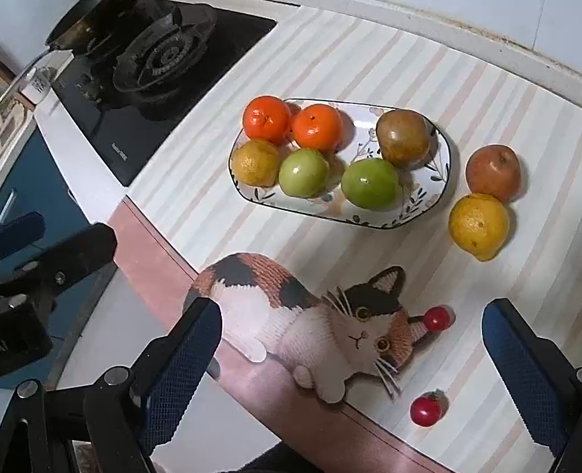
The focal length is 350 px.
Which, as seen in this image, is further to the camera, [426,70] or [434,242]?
[426,70]

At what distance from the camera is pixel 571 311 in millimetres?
281

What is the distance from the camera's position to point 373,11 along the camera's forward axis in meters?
0.474

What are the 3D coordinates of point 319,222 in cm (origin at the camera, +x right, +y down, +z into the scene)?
(3.3, -1.6, 41.3)

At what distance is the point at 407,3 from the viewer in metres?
0.426

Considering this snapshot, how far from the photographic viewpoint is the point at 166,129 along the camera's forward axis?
0.559 metres

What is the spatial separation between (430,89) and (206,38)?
0.392 meters

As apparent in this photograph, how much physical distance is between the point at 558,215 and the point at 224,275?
40.3 cm

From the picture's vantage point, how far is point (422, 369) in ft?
1.061

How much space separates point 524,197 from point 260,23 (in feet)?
1.787

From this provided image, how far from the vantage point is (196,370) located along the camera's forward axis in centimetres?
10.1

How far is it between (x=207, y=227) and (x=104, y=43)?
0.654 meters

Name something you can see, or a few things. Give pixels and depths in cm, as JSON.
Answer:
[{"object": "floral oval plate", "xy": [442, 181], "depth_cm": 35.0}, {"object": "lemon", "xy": [479, 225], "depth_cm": 29.6}, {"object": "brownish fruit", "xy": [404, 138], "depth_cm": 34.1}, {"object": "yellow citrus", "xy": [254, 162], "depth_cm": 40.1}, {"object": "reddish-brown fruit", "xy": [493, 172], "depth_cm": 30.5}]

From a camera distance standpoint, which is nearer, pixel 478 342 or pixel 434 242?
pixel 478 342

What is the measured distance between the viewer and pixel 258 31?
576mm

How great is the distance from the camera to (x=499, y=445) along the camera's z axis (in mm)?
268

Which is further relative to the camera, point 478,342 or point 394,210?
point 394,210

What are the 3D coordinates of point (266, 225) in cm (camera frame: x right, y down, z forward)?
(-3.0, -1.3, 43.6)
